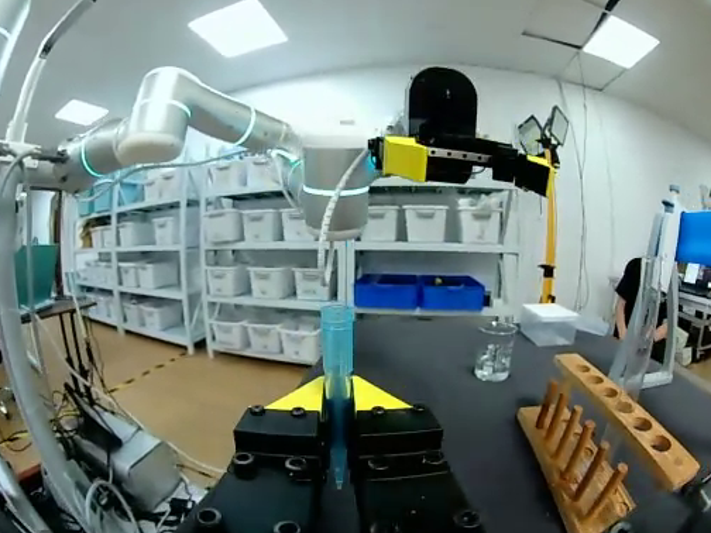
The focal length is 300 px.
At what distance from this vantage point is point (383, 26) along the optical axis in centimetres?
174.2

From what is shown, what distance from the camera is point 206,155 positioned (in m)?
2.119

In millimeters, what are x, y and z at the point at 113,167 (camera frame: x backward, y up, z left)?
(-439, 211, 496)

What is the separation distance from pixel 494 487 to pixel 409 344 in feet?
1.342

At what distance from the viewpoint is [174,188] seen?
7.215 feet

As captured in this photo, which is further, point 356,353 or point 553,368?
point 356,353

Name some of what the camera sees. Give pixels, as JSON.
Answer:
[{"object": "rack", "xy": [601, 436]}, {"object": "beaker", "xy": [497, 351]}]

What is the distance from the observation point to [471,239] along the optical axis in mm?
1818

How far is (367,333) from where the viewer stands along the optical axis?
26.57 inches

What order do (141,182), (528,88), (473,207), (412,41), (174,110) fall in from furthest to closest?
(141,182) > (528,88) > (412,41) > (473,207) > (174,110)

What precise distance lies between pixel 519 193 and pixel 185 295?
269.0cm

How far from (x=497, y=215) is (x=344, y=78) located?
6.069 feet

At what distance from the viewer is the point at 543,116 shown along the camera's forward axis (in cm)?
207.2

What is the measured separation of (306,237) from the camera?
206.1cm

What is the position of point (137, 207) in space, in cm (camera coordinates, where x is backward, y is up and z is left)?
(-231.5, 59.0, 212.6)

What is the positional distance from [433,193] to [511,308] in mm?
1025

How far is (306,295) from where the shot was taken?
2.089 metres

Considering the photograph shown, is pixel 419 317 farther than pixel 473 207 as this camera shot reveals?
Yes
